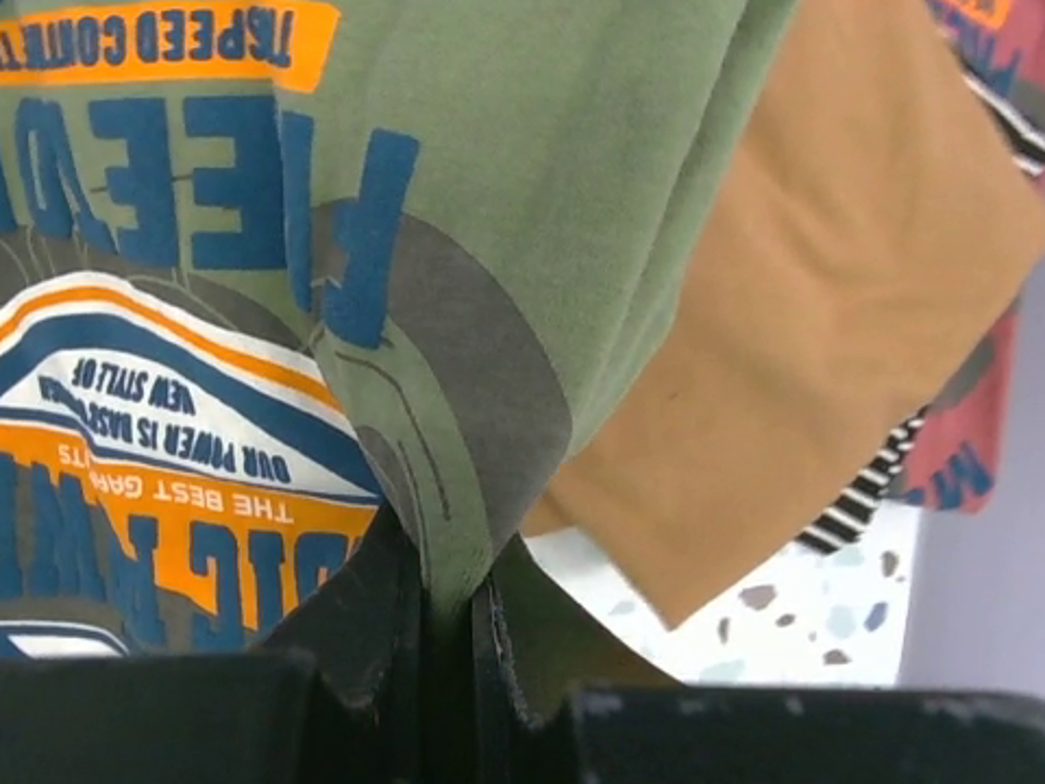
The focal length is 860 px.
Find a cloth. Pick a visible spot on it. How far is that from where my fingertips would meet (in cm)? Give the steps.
Where the fingertips would meet: pixel (446, 511), depth ~ 14.9 cm
Cloth: pixel (856, 262), depth ~ 26.3 cm
Ahead = object depth - fingertip depth = 26.3 - 14.9 = 11.4 cm
Right of the fingertips ~ 12.5 cm
Down from the fingertips ~ -6.3 cm
Total distance = sqrt(ahead**2 + right**2 + down**2) = sqrt(11.4**2 + 12.5**2 + (-6.3)**2) = 18.1 cm
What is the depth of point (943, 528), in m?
0.438
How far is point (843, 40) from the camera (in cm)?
24.1
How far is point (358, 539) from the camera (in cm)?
15.5
